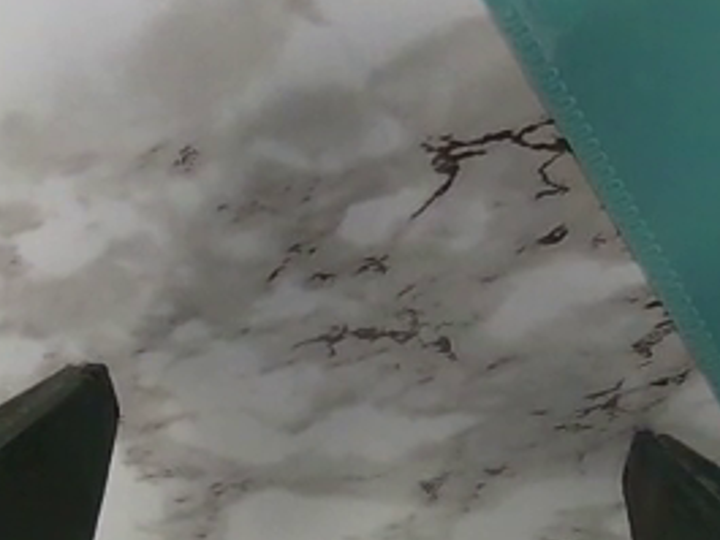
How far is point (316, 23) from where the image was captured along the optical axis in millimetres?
133

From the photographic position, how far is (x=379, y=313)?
150mm

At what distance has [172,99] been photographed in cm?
14.3

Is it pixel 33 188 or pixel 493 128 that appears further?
pixel 33 188

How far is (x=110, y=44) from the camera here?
0.14m

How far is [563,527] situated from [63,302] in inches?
3.30

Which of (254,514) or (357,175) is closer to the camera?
(357,175)

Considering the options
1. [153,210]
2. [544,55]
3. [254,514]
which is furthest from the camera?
[254,514]

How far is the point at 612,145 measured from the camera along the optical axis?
12.9 centimetres

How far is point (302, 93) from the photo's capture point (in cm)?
13.8

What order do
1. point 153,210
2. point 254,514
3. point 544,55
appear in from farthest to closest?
point 254,514, point 153,210, point 544,55

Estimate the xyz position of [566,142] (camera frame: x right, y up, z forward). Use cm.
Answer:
(2.5, 1.6, 13.1)

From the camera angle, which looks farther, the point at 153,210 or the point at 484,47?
the point at 153,210

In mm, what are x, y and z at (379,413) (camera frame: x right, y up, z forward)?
(3, -22, 159)

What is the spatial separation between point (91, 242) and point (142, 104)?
0.03m

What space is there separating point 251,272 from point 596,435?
5.4 cm

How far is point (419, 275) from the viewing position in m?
0.15

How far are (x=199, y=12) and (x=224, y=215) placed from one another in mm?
28

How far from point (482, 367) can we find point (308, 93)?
0.04 meters

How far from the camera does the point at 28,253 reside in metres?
0.16

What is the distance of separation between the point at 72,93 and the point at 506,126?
60 millimetres

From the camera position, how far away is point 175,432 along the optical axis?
17.2 centimetres

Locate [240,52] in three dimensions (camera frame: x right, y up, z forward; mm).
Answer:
(-15, 28, 137)
